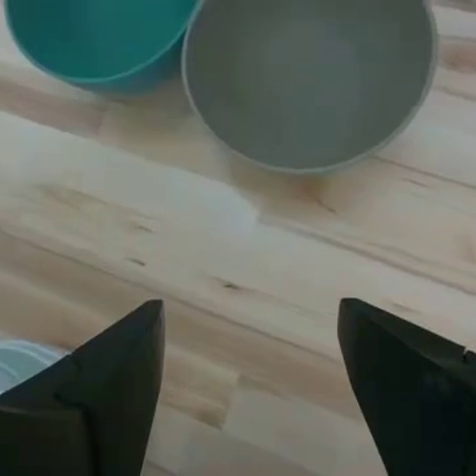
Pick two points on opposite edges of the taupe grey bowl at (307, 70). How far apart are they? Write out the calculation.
Real size ~ 14.3 cm
Opposite edges: (187, 86), (429, 86)
Size in the image = 429 - 187 = 242 px
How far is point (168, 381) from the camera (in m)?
0.327
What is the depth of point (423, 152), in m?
0.309
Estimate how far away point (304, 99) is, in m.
0.303
